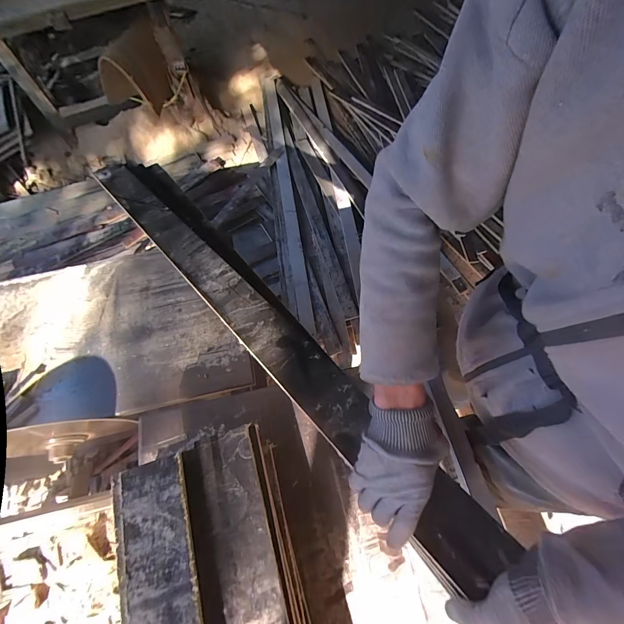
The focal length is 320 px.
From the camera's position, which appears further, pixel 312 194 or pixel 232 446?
pixel 312 194

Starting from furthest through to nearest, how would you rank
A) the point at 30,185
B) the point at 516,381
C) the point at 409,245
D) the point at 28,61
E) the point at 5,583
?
the point at 30,185, the point at 28,61, the point at 5,583, the point at 516,381, the point at 409,245

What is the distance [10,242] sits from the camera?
155.4cm

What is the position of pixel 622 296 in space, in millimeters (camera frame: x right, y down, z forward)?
(177, -9, 183)

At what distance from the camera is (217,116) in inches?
82.74

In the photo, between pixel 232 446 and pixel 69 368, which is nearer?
pixel 232 446

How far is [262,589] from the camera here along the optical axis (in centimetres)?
42.1

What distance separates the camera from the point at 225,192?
1866 millimetres

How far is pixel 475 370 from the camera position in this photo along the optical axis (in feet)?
1.504

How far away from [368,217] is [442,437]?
27.9 cm

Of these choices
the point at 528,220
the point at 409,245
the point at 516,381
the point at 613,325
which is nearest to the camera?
the point at 613,325

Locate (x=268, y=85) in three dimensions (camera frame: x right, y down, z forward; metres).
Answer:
(-0.301, -1.575, 2.231)

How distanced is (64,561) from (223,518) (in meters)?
0.345

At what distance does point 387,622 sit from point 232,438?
1.181 ft

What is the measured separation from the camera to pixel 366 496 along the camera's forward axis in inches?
15.21

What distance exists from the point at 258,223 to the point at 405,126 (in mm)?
1515

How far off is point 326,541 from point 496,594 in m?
0.282

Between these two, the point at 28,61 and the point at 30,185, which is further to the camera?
the point at 30,185

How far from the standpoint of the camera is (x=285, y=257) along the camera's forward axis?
156.8cm

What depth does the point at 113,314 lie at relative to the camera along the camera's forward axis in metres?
0.714

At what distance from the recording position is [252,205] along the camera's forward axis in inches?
70.24

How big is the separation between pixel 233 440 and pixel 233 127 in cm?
219.6

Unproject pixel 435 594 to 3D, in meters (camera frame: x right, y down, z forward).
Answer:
(0.189, 0.432, 0.490)
